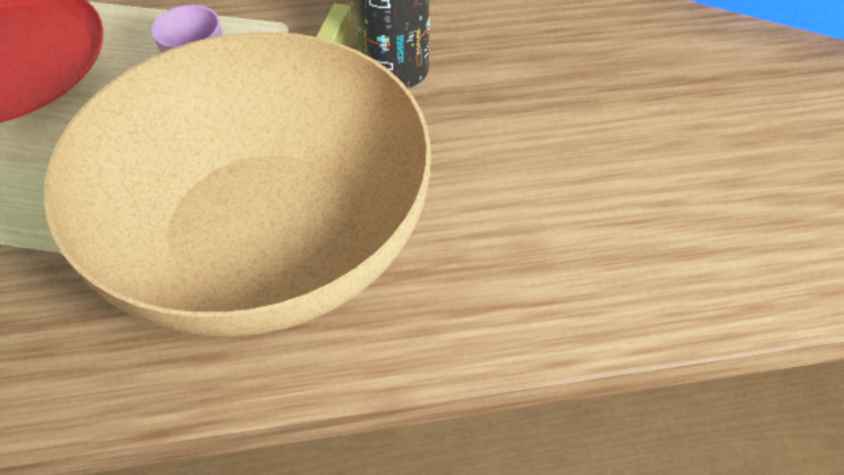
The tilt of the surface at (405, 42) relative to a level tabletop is 90 degrees.
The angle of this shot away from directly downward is 37 degrees.
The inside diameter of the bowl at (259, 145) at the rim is 0.214 metres.
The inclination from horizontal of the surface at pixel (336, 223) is 0 degrees.
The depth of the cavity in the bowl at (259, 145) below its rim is 0.066 metres.
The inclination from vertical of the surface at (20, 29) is 90 degrees.
